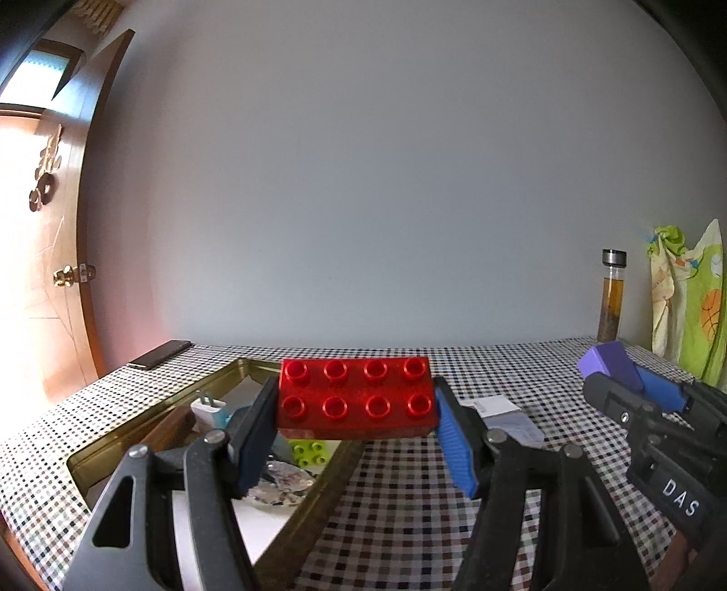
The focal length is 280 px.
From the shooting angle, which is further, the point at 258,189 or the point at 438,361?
the point at 258,189

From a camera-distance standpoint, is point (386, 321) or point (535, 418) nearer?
point (535, 418)

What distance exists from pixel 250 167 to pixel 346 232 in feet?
0.86

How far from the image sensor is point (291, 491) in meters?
0.16

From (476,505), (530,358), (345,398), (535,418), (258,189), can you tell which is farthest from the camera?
(258,189)

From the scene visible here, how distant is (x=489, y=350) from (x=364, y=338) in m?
0.25

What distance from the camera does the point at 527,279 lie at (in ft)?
1.61

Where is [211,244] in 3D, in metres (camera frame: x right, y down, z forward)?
(-0.322, -0.148, 0.551)

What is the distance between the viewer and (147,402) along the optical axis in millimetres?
306

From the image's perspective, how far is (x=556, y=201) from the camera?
0.45 m

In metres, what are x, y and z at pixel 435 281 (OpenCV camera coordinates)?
(0.153, -0.055, 0.515)

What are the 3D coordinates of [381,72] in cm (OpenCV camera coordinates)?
(5.6, -51.0, 43.1)

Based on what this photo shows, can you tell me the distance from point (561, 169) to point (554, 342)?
0.39 metres

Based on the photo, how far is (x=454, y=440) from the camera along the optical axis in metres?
0.08

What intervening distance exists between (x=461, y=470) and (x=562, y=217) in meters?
0.62

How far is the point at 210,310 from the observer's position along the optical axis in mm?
580

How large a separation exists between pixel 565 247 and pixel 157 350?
0.92 m

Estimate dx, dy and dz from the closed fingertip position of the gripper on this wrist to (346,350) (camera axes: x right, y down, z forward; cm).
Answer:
(-1.7, 4.2, 39.7)

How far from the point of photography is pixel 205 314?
584 mm

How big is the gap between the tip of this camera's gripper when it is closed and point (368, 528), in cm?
12.6

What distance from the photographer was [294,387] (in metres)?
0.10

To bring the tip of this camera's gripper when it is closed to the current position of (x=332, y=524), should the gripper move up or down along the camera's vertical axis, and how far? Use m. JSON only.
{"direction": "down", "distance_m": 0.123}

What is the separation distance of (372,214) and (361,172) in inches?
3.43

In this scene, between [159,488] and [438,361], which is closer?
[159,488]

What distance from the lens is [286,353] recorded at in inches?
20.47

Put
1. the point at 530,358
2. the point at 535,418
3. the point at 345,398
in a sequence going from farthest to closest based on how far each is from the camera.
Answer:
1. the point at 530,358
2. the point at 535,418
3. the point at 345,398

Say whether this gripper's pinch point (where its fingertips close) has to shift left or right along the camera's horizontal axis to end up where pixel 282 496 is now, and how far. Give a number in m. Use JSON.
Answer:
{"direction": "left", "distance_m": 0.052}
